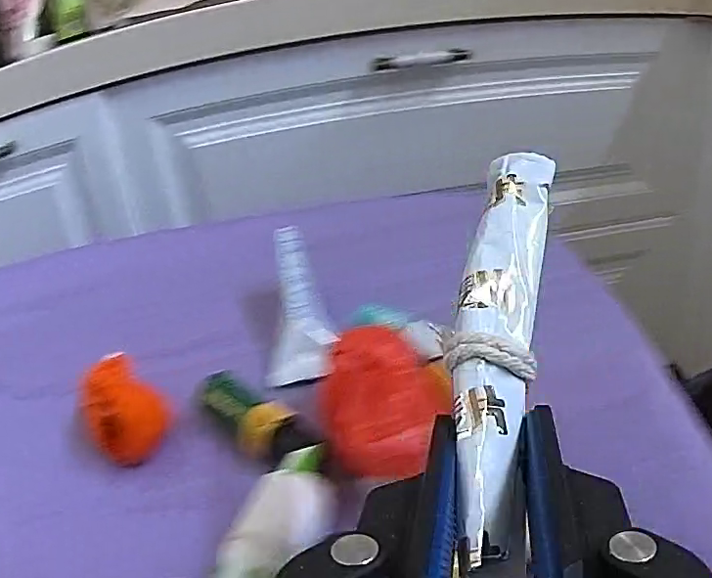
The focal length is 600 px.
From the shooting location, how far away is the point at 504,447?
108 millimetres

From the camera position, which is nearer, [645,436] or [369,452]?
[369,452]

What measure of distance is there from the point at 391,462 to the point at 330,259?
0.228 meters

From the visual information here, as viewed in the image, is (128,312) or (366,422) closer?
(366,422)

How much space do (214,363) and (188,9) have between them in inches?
20.37

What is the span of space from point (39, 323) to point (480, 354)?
38.0 centimetres

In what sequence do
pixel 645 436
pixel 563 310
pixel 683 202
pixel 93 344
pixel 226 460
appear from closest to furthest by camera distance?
pixel 645 436 → pixel 226 460 → pixel 563 310 → pixel 93 344 → pixel 683 202

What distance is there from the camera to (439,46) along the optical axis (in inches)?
26.35

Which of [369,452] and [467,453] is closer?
[467,453]

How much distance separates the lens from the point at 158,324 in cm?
37.0

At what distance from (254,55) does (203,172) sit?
159 millimetres

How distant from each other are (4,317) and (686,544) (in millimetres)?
464

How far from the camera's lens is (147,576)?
211 millimetres

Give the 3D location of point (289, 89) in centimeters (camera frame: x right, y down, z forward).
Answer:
(-8.6, -23.3, 68.4)

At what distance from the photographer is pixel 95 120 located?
0.667 meters

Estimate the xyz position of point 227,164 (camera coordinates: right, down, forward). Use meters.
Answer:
(-0.164, -0.151, 0.727)

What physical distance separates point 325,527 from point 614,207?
0.743 m

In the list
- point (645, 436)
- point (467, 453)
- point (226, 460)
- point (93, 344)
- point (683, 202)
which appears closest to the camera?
point (467, 453)

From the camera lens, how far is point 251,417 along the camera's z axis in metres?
0.256

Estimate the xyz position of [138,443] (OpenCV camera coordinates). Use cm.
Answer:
(-10.1, 6.8, 25.5)

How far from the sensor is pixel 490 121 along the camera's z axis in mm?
726

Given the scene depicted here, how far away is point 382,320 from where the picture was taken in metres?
0.312

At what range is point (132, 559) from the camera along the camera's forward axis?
219 mm
